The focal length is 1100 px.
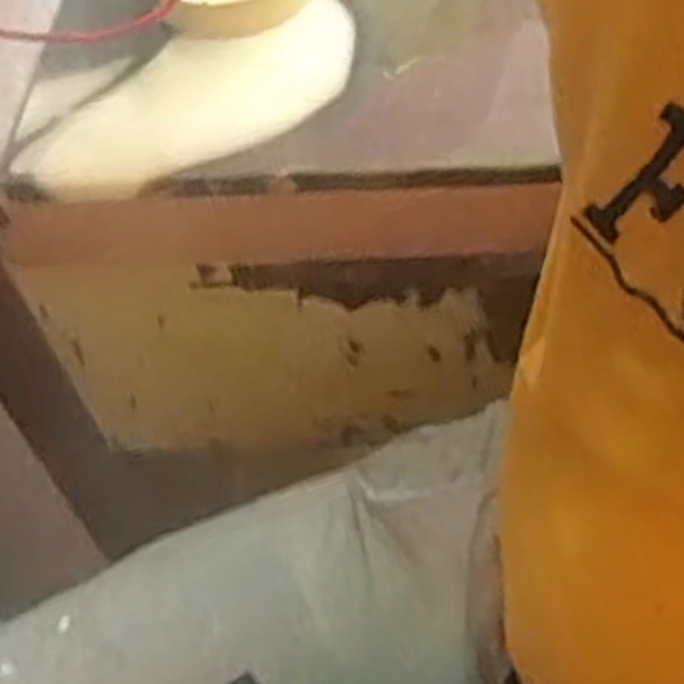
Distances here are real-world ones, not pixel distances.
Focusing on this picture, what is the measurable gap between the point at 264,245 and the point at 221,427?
18.3 centimetres

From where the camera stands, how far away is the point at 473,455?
52.1 centimetres

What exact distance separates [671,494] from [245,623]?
22.5 cm

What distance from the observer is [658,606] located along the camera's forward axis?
34.2 centimetres

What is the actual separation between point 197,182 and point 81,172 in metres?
0.058

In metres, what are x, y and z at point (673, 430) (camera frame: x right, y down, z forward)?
(0.098, 0.027, 0.320)

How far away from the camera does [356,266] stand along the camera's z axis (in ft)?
1.988

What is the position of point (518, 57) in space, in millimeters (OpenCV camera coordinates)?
(93, -151, 570)

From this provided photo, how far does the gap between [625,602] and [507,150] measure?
25.8 cm

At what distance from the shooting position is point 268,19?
0.617 metres

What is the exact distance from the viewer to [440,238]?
579mm

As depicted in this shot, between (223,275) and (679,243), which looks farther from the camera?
(223,275)

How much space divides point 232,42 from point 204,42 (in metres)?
0.015

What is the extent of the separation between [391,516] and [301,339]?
0.624 feet

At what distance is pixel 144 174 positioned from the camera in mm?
558

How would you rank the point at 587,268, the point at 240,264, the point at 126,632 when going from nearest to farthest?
the point at 587,268
the point at 126,632
the point at 240,264

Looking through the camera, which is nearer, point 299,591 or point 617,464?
point 617,464

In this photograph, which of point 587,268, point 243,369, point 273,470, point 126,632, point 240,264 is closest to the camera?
point 587,268

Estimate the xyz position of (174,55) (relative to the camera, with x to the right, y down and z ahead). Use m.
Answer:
(-0.091, -0.157, 0.611)

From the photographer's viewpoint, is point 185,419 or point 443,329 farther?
point 185,419

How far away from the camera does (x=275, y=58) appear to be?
605 mm

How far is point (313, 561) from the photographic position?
50.8 cm

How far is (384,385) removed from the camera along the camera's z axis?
2.284 ft
